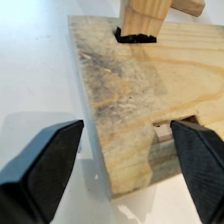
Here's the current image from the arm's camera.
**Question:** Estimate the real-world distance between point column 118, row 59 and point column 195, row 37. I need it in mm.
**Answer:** 109 mm

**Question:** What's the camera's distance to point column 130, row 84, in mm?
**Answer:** 112 mm

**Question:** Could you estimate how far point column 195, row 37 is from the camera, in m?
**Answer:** 0.165 m

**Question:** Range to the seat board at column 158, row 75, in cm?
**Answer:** 12.2 cm

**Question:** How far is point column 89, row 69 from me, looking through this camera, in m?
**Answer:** 0.116 m

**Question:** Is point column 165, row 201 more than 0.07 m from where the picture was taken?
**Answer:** Yep

